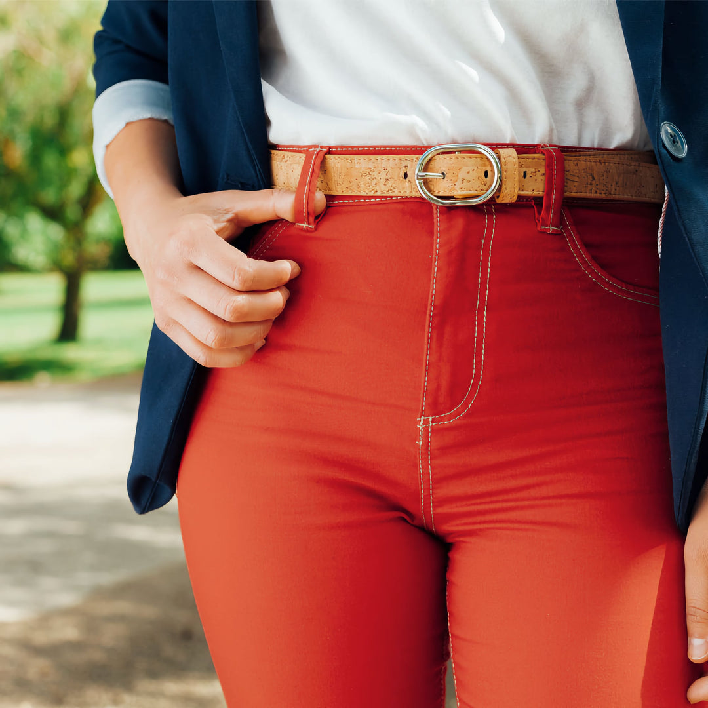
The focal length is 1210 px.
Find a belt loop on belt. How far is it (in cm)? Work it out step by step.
Pixel: (551, 191)
Edges: (549, 232), (555, 147)
Size in pixels = √((555 - 549)² + (232 - 147)²) = 85 px
Real size ≈ 6.0 cm
Distance = focal length · real size / size in pixels = 1210 · 6.0 / 85 = 85.4 cm
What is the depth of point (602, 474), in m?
0.840
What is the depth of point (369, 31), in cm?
88.6
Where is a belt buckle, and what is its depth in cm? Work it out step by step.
Pixel: (442, 174)
Edges: (415, 177), (501, 169)
Size in pixels = √((501 - 415)² + (177 - 169)²) = 86 px
Real size ≈ 6.0 cm
Distance = focal length · real size / size in pixels = 1210 · 6.0 / 86 = 84.4 cm
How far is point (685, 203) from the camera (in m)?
0.836
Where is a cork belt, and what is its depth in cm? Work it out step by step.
Pixel: (477, 174)
Edges: (273, 171), (661, 179)
Size in pixels = √((661 - 273)² + (179 - 171)²) = 388 px
Real size ≈ 27.6 cm
Distance = focal length · real size / size in pixels = 1210 · 27.6 / 388 = 86.1 cm
